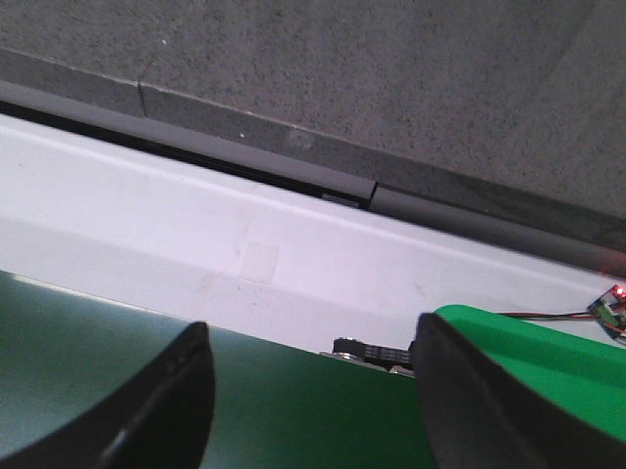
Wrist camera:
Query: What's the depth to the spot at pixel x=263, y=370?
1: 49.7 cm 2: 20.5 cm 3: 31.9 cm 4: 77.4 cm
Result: 3
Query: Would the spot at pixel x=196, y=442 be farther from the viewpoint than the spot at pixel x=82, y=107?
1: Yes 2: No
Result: 2
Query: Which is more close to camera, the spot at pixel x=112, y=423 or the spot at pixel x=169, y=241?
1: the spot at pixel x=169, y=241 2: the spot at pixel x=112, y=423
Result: 2
